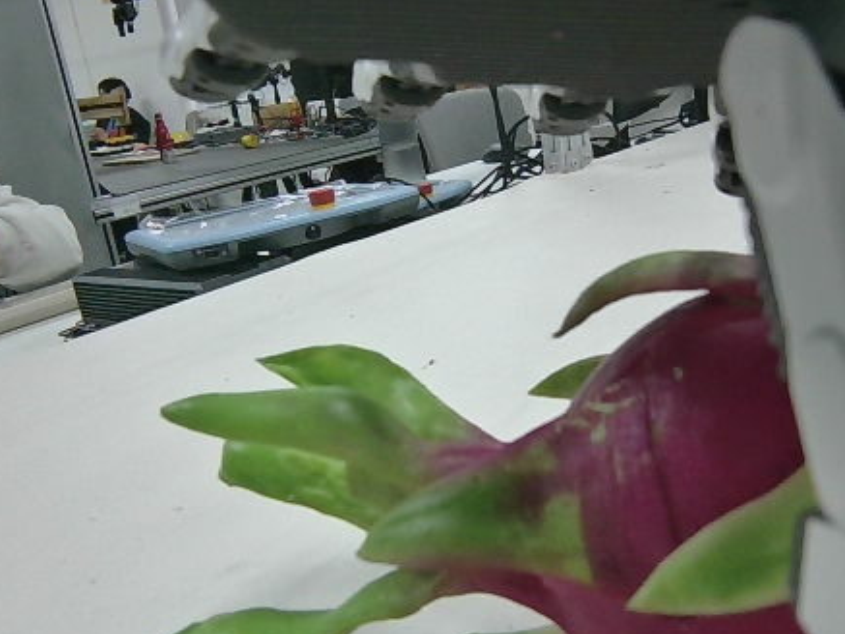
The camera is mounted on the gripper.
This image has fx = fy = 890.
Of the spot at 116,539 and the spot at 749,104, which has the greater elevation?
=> the spot at 749,104
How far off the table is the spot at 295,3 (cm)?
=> about 16.8 centimetres
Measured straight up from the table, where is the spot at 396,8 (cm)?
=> about 16.6 centimetres
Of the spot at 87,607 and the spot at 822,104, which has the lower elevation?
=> the spot at 87,607
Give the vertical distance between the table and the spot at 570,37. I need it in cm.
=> about 16.1 centimetres
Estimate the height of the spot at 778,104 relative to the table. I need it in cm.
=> about 15.4 centimetres
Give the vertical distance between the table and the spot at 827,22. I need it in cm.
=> about 16.0 centimetres
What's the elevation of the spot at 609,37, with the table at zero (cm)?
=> about 16.1 centimetres
